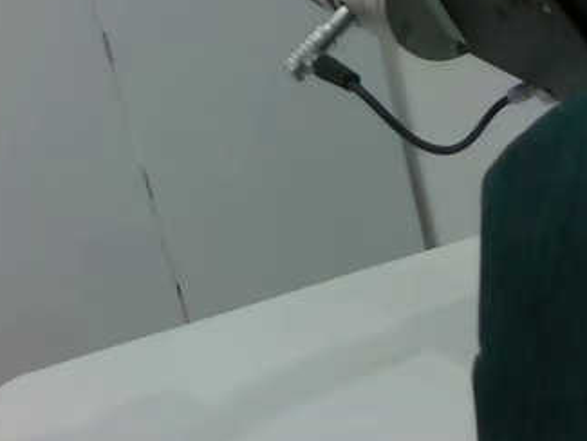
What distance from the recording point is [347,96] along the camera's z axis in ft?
4.993

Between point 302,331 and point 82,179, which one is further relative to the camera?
point 82,179

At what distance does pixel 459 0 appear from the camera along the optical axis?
0.349 meters

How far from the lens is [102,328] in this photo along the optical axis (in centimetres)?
156.4

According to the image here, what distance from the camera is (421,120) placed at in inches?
58.23

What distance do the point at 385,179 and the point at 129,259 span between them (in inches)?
15.01

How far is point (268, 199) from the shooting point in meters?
1.549

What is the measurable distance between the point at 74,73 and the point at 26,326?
366mm

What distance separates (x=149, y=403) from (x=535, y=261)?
0.477m

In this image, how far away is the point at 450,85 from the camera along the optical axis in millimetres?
1352

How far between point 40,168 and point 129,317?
9.64 inches

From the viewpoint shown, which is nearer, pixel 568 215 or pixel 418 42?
pixel 568 215

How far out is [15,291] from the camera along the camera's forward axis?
60.49 inches

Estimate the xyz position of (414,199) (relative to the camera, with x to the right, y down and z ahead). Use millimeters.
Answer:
(173, -30, 1567)

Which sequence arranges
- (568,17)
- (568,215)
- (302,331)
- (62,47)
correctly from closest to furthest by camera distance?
1. (568,215)
2. (568,17)
3. (302,331)
4. (62,47)

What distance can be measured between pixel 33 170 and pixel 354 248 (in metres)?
0.464

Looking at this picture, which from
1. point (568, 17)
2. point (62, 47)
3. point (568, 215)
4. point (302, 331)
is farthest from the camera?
point (62, 47)

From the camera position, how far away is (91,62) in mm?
1476

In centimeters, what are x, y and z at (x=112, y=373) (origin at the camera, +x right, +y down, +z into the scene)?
(-11.9, 10.0, 71.6)

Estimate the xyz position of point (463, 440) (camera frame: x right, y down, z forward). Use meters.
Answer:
(0.081, 0.104, 0.517)

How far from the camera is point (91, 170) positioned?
151.2cm

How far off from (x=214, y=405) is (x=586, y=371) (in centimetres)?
44.5

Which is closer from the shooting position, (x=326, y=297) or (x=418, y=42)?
(x=418, y=42)
